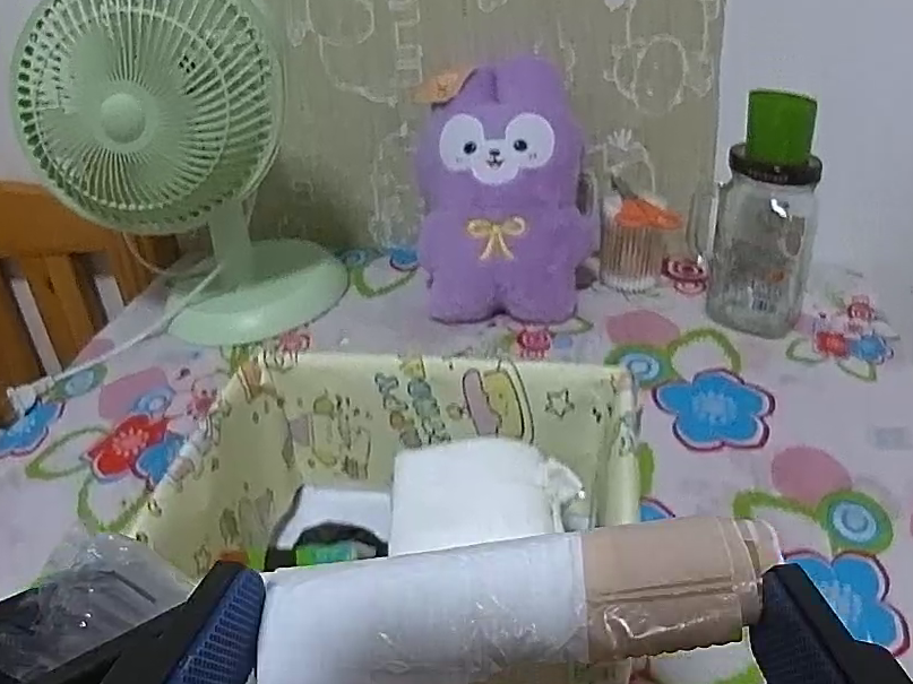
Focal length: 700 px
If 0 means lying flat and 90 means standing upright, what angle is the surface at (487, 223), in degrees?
62 deg
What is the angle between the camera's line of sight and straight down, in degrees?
58 deg
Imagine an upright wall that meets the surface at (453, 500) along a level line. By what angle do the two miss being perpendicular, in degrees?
3 deg
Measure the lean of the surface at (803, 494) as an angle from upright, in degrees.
90 deg
